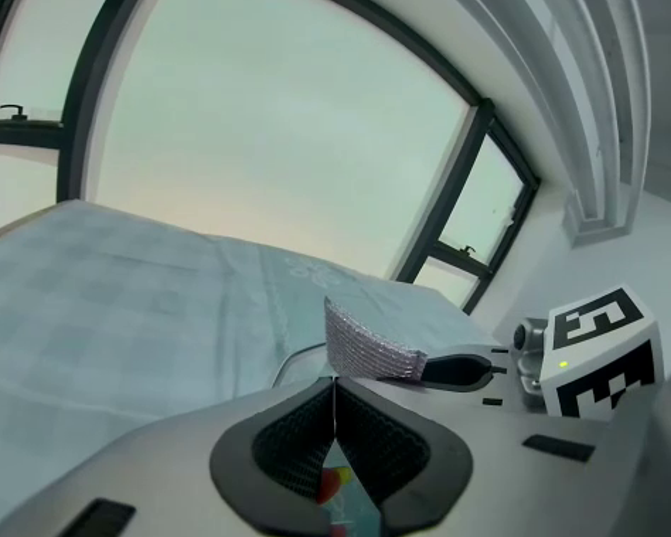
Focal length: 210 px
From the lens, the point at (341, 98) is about 76.0 cm away.
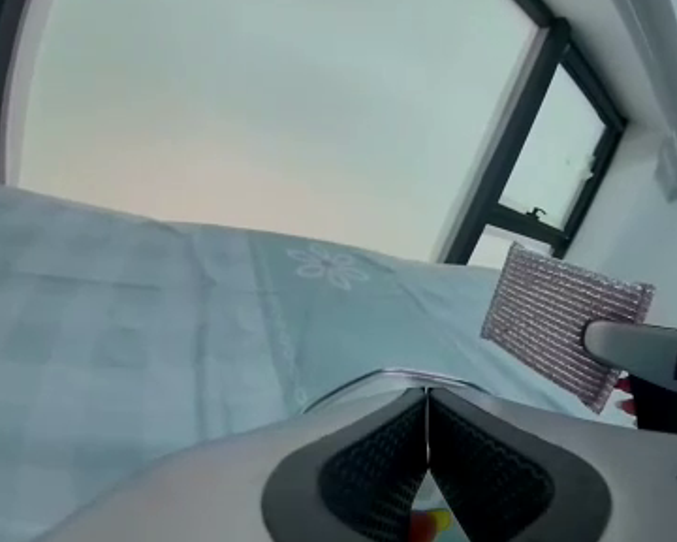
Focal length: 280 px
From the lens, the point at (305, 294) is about 46.2 cm away.
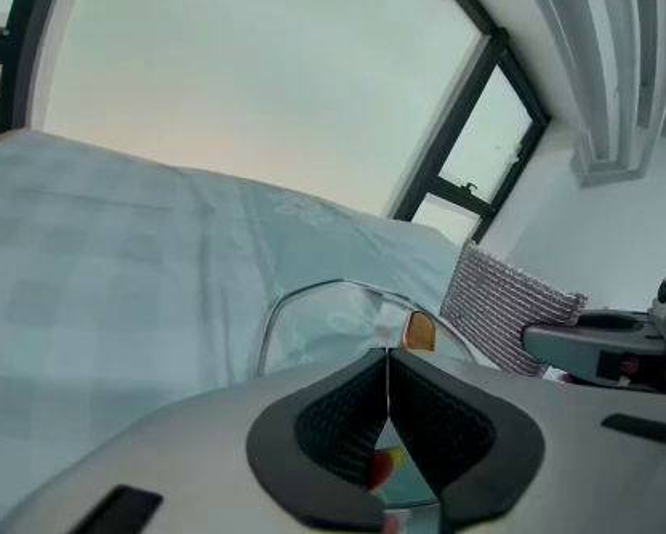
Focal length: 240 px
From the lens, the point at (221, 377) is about 21.4 cm away.
